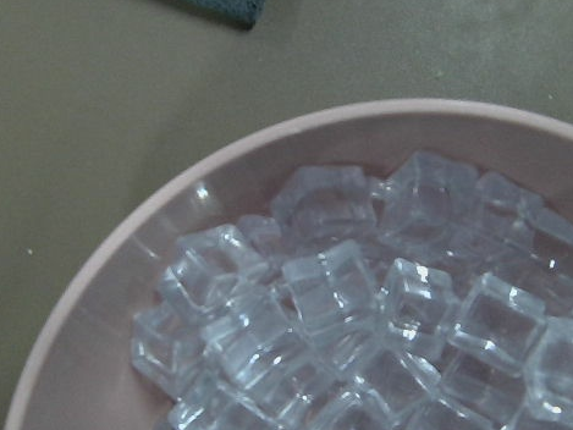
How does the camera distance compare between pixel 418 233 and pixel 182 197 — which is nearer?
pixel 182 197

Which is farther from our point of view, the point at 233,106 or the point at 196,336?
the point at 233,106

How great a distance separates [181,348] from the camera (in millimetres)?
174

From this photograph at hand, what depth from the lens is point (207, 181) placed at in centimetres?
14.4

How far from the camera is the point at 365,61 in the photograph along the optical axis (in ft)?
0.770

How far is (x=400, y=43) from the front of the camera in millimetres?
235

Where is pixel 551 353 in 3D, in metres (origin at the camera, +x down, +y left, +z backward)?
(0.042, -0.080, -0.170)

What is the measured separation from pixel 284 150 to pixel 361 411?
0.090 metres

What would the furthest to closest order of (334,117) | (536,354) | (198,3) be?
1. (198,3)
2. (536,354)
3. (334,117)

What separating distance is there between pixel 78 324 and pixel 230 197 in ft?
0.169

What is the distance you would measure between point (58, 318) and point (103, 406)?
0.131 feet

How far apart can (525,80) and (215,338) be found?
0.540 feet

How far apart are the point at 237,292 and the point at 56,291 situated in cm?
9.7

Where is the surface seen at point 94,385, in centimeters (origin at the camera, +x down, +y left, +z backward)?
(4.7, 5.3, -15.4)

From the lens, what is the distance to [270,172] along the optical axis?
159 mm

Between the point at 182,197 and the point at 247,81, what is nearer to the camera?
the point at 182,197

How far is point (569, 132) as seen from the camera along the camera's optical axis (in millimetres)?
137

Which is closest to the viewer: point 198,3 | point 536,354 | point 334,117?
point 334,117

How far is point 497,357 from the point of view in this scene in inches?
6.93

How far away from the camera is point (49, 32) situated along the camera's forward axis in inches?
9.31

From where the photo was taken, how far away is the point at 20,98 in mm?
235

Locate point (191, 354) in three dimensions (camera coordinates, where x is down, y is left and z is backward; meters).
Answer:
(0.044, 0.030, -0.175)

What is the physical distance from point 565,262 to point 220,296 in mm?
106
